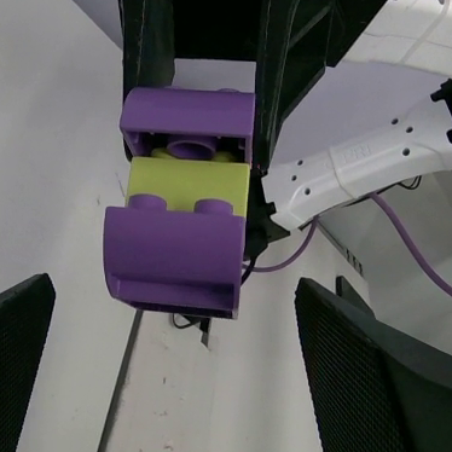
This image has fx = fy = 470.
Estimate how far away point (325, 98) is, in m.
0.753
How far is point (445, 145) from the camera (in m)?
0.428
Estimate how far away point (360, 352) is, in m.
0.099
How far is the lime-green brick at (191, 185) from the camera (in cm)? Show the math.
True span: about 2.9 cm
Edges: (129, 180), (247, 190)
Apparent span = sqrt((247 - 129)^2 + (190 - 180)^2) = 118 px
Distance = focal length * true span / apparent span = 470 * 2.9 / 118 = 11.6 cm
